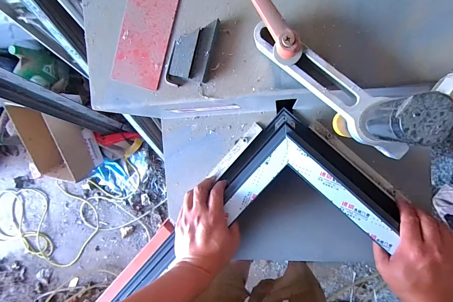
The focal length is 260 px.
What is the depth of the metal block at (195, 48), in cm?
30.6
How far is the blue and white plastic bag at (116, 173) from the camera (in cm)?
139.4
